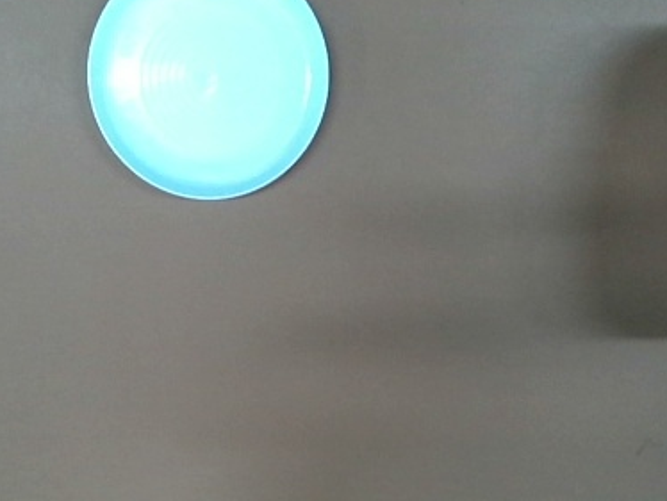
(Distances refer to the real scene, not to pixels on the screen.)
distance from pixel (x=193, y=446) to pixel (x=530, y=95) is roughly four hundred eleven millimetres
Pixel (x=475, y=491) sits six hundred thirty-eight millimetres from the camera.
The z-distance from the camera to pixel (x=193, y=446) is six hundred millimetres.
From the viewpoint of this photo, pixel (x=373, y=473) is six hundred twenty-four millimetres away.
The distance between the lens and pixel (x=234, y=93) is five hundred forty-nine millimetres.
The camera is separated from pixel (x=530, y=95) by five hundred eighty-three millimetres.
